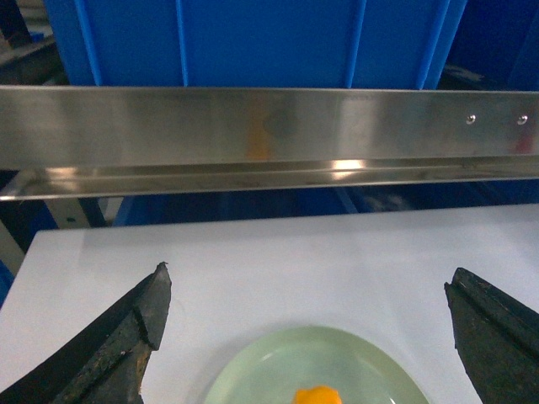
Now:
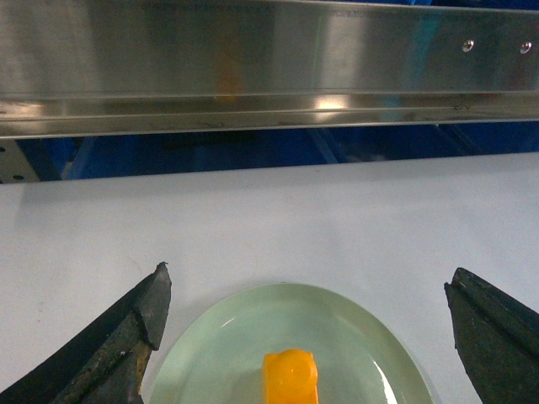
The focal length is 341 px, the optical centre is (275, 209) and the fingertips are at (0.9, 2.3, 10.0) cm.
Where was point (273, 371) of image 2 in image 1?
out of view
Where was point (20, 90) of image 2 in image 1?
[66, 160]
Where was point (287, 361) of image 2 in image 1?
[316, 397]
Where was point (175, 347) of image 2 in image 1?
[216, 382]
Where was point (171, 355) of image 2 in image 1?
[213, 389]
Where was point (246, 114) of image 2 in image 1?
[276, 174]
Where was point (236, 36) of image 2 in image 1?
[264, 116]
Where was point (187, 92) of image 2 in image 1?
[222, 158]
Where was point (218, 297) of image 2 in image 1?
[252, 337]
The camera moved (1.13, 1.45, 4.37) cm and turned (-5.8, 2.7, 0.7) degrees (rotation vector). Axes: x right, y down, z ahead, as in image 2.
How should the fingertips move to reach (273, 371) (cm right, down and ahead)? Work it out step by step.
In image 1: out of view, so can't triangulate
Depth ≈ 19.3 cm
Right of the camera = (x - centre x) * depth / focal length = (273 - 275) * 19.3 / 341 = -0.1 cm
Down from the camera = (y - centre y) * depth / focal length = (371 - 209) * 19.3 / 341 = 9.2 cm
From the fingertips = (right, down, depth) - fingertips = (-0.1, 9.2, 19.3) - (0.9, 2.3, 10.0) = (-1.0, 6.9, 9.3) cm
Between the fingers? no
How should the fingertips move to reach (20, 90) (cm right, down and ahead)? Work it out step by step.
In image 1: (66, 160)
Lens distortion: small
Without the rotation = (66, 160) rotated by (5.8, -2.7, -0.7) degrees = (38, 125)
Parallax in y = 125 - 90 = 35 px
Pixels from centre = 125 - 209 = -84 px
Depth = (focal length * move down - pixels from centre * move ahead) / parallax = (341 * 1.45 - (-84) * 4.37) / 35 = (494.45 - (-367.08)) / 35 = 861.53 / 35 = 24.6 cm
Right of the camera ≈ -18.5 cm
Down from the camera ≈ -8.7 cm
From the fingertips = (right, down, depth) - fingertips = (-18.5, -8.7, 24.6) - (0.9, 2.3, 10.0) = (-19.4, -11.0, 14.6) cm
Between the fingers? no
